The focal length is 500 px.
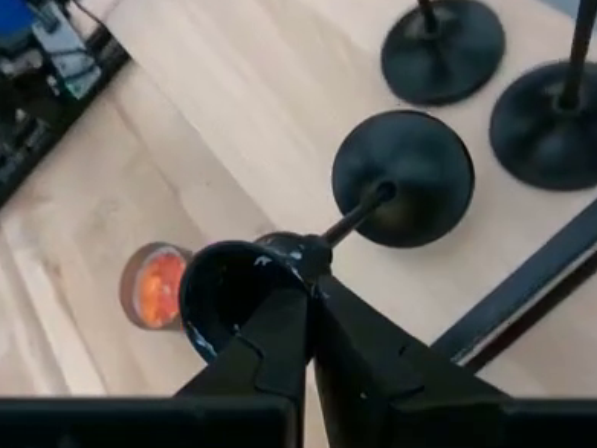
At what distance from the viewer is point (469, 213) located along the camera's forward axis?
0.268 m

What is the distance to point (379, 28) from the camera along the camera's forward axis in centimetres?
31.5

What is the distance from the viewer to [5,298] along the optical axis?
0.615m

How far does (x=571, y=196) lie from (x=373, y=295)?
4.33 inches

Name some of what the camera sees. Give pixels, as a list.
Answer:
- candle stick holder [402, 176]

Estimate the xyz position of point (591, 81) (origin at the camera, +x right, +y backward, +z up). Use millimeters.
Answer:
(140, -245, 68)

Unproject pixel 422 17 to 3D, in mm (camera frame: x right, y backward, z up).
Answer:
(70, -283, 118)

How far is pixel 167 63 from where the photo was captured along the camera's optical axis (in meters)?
0.384

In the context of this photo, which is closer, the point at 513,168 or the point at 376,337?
the point at 376,337

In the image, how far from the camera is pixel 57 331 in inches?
22.25

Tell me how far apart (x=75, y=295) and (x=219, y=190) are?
0.222 meters

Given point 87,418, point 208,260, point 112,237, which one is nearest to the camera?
point 87,418

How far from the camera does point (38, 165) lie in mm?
648

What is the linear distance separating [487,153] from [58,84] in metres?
0.565

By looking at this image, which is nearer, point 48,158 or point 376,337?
point 376,337

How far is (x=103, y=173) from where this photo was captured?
59.3 centimetres

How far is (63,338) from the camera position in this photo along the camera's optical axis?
558 millimetres

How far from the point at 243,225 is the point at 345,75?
8.70 inches
